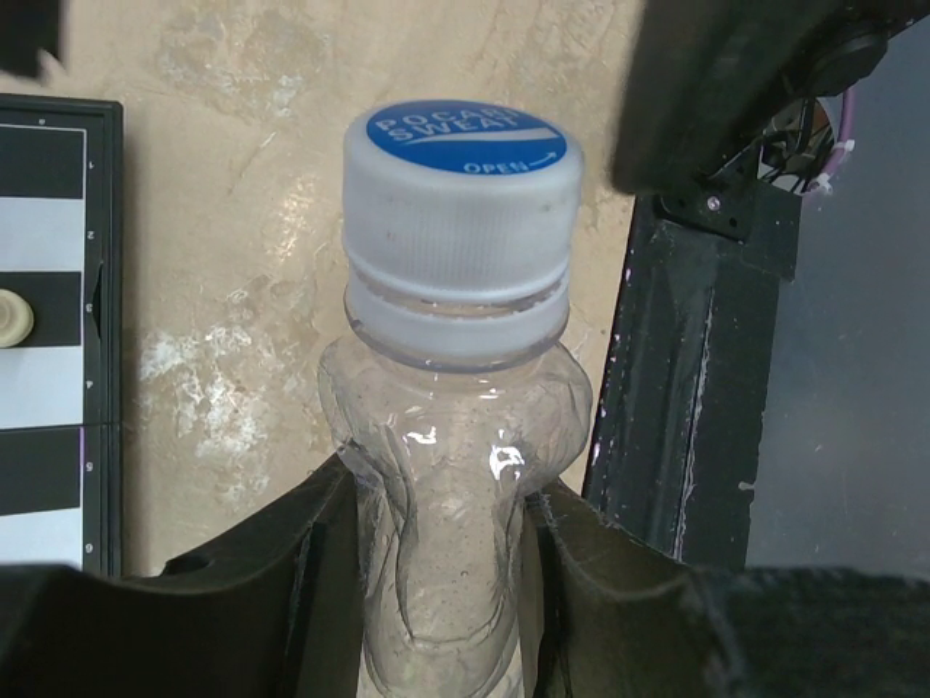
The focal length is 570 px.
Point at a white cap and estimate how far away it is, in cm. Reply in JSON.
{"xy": [462, 189], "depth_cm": 5.9}
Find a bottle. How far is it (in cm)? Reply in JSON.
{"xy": [454, 393], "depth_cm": 7.7}
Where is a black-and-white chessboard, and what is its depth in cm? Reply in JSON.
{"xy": [60, 144], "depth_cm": 26.8}
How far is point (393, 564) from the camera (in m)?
0.095
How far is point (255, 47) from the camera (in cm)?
32.1
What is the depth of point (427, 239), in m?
0.062
